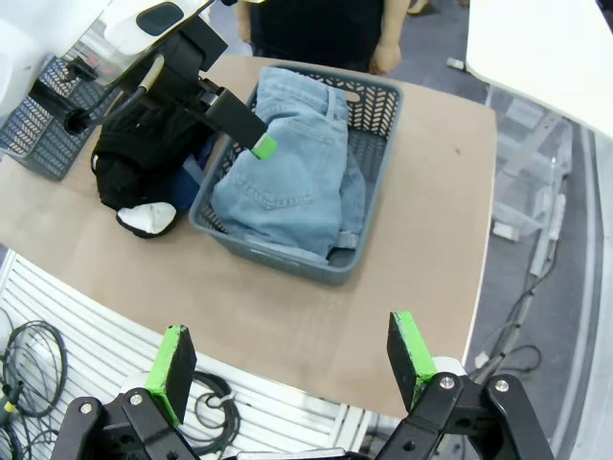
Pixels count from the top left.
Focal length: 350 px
Is the spot at pixel <162, 51> nearer the camera than the spot at pixel <226, 327> is?
Answer: yes
From where this photo was taken, how far away is the spot at pixel <493, 232>? Reply in plain English.
Answer: In camera coordinates, the spot at pixel <493, 232> has a depth of 142.4cm.
Is it the case that the spot at pixel <42, 298> is closer to the camera than the spot at pixel <58, 228>?
Answer: no
If I'm looking through this camera, how far away is the spot at pixel <550, 332>? Reply in plain English.
Answer: From the lens, the spot at pixel <550, 332> is about 124.5cm away.
How far is the spot at pixel <445, 325> from me, looking through this camera? Reply in plain English.
Answer: The spot at pixel <445, 325> appears at a camera distance of 47.5cm.
Tell me the distance between the spot at pixel <58, 228> and the spot at pixel <162, 51>. Reply in plain English.
Answer: Taking depth into account, the spot at pixel <58, 228> and the spot at pixel <162, 51> are 56.3cm apart.
What is the distance between the spot at pixel <445, 325> and the spot at pixel <550, 332>, measured point to point? Reply in plain English.
Answer: The distance of the spot at pixel <445, 325> from the spot at pixel <550, 332> is about 121.4cm.
How far apart, point to point, are the spot at pixel <493, 232> and the spot at pixel <42, 298>? Reply in plain English.
Answer: Measured point to point, the spot at pixel <493, 232> and the spot at pixel <42, 298> are 170.1cm apart.
